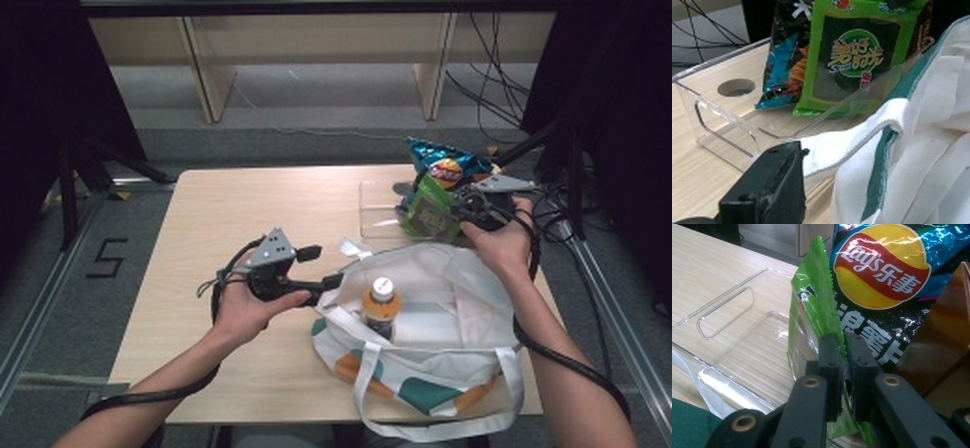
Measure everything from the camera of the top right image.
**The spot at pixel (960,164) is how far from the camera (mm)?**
About 305 millimetres.

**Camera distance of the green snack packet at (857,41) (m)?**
About 0.342 metres.

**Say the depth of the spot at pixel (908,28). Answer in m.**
About 0.334 metres.

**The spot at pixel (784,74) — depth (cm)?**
About 37.7 centimetres.

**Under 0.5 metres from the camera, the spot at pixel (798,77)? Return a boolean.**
True

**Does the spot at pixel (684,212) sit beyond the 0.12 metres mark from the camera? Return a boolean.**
True

